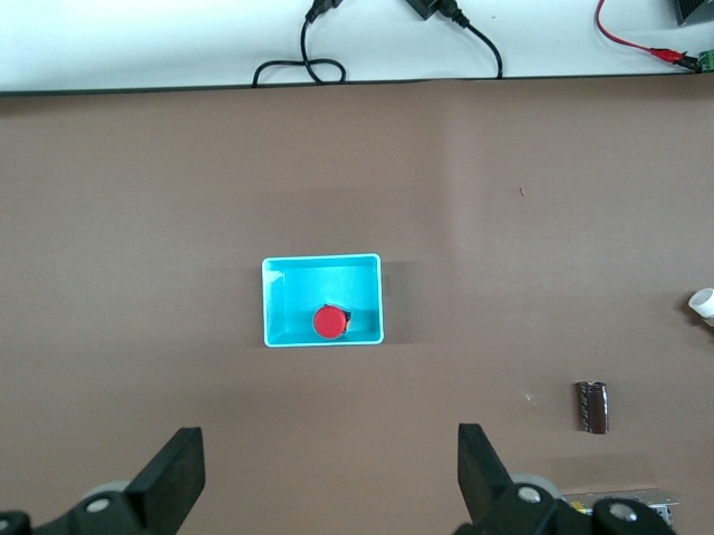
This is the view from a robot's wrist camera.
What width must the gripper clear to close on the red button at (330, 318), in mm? 38 mm
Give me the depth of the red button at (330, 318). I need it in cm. 51.2 cm
